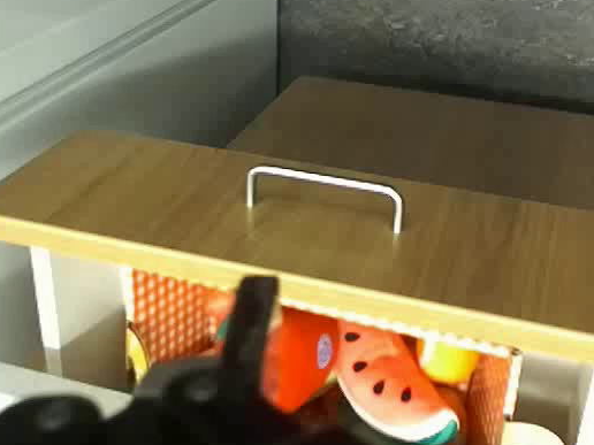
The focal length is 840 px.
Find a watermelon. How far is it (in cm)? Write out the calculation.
Position in the image: (401, 408)
Edge pixels: (354, 411), (418, 365)
Size in the image = sqrt((418 - 354)^2 + (411 - 365)^2) = 79 px
True size ≈ 5.2 cm
Depth = focal length * true size / size in the image = 840 * 5.2 / 79 = 55.3 cm
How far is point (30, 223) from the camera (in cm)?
53.3
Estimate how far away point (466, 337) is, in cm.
46.9
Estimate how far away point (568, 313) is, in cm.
46.8
